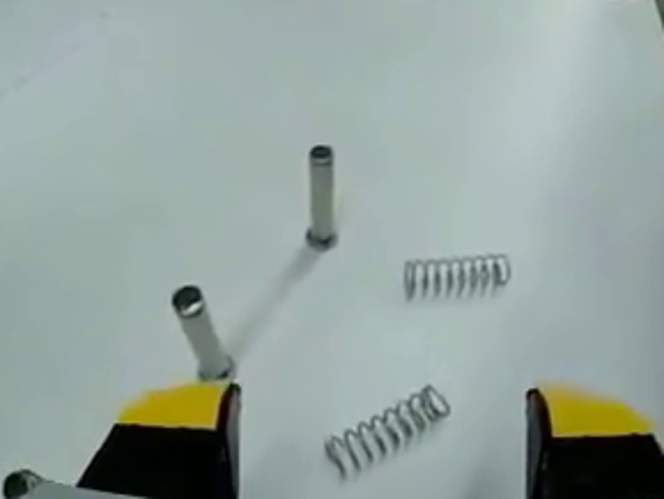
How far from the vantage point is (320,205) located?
0.238m

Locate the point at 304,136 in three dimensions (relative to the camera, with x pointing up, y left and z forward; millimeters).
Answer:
(74, 19, 318)

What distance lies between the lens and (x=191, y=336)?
175 mm

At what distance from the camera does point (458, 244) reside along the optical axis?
0.258 m

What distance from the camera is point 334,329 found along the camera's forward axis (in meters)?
0.225

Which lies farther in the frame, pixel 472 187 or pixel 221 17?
pixel 221 17

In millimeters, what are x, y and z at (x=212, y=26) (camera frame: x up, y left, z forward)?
(213, 123, 434)

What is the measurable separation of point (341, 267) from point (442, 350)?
0.067m

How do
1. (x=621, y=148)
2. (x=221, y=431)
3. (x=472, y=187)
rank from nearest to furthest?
(x=221, y=431)
(x=472, y=187)
(x=621, y=148)

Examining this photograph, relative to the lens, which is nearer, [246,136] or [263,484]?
[263,484]

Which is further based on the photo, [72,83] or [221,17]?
[221,17]

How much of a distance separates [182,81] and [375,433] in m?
0.304

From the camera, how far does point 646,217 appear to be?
27.0 cm

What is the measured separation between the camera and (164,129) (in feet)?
1.059

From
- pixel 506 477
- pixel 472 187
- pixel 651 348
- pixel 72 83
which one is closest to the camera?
pixel 506 477

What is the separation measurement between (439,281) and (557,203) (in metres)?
0.102

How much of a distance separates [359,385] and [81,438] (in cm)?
12.7

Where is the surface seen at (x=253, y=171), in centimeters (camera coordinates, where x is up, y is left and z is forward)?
(4.7, 4.9, 29.5)

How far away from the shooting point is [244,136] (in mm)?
317

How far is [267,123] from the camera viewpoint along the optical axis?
1.075 ft

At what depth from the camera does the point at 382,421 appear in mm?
195

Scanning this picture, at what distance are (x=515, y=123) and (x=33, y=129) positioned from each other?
374 mm

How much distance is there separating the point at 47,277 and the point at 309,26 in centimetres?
33.1
